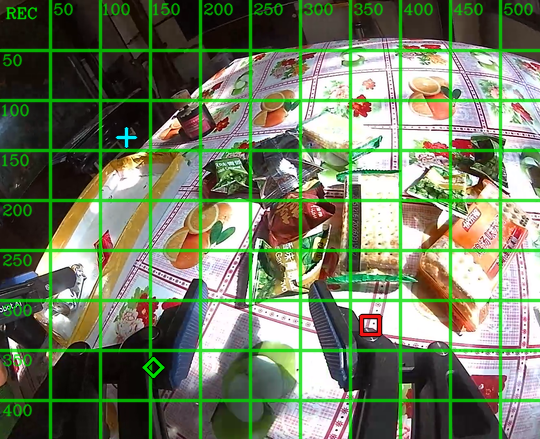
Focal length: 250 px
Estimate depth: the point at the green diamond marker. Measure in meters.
0.062 m
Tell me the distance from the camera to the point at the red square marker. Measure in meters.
0.150 m
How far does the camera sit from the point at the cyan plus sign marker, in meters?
1.673 m
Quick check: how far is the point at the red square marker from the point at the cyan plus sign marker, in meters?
2.064 m
